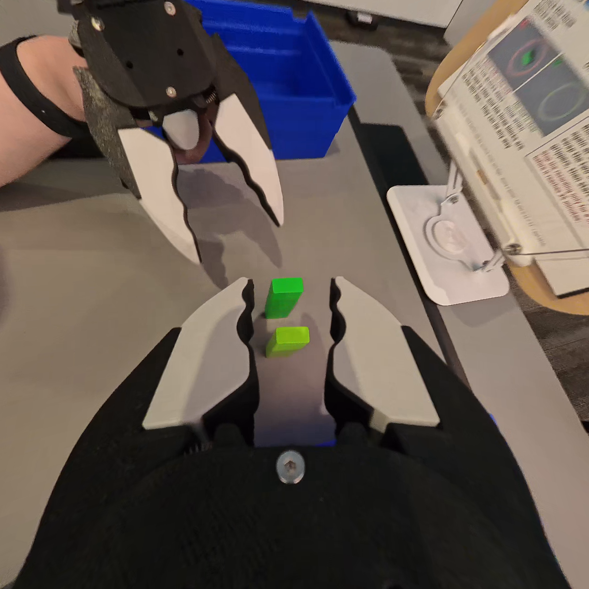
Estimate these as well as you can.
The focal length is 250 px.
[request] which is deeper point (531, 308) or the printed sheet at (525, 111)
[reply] Point (531, 308)
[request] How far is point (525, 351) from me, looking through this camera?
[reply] 37.4 centimeters
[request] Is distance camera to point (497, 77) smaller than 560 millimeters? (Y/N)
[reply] Y
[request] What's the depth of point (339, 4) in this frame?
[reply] 212.5 centimeters
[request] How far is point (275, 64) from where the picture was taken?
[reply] 44.6 centimeters
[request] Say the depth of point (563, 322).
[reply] 138.8 centimeters
